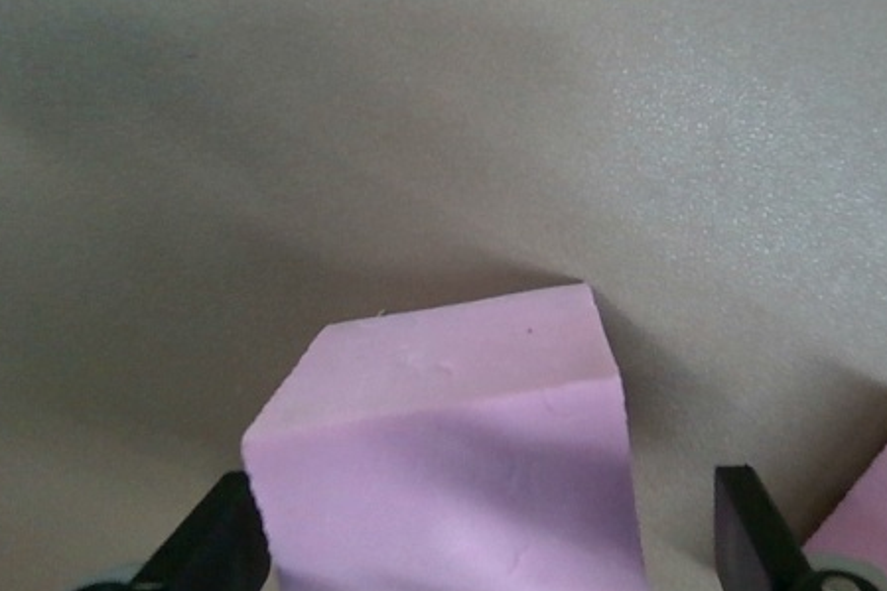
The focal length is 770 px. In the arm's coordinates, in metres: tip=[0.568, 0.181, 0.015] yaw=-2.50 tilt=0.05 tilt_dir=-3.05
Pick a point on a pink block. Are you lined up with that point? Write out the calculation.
Pink block: at (462, 497)
Spot straight below the gripper: (492, 479)
Offset right in the picture: about -0.004 m
Offset up in the picture: about 0.019 m, ignoring height (the point only appears below the landing spot because of the viewpoint)
Picture right, in the arm's axes = (cos(yaw), sin(yaw)) = (cos(-2.50), sin(-2.50)) = (-0.801, -0.598)
Picture up, in the arm's axes = (-sin(yaw), cos(yaw)) = (0.598, -0.801)
Move = offset right * picture right + offset up * picture up = -0.004 * (-0.801, -0.598) + 0.019 * (0.598, -0.801) = (0.015, -0.013) m
New position = tip + move = (0.568, 0.181) + (0.015, -0.013) = (0.583, 0.168) m
Length of the move = sqrt(0.015^2 + (-0.013)^2) = 0.01985 m
Lined up (within 0.02 m)? 0.01985 < 0.02, so yes
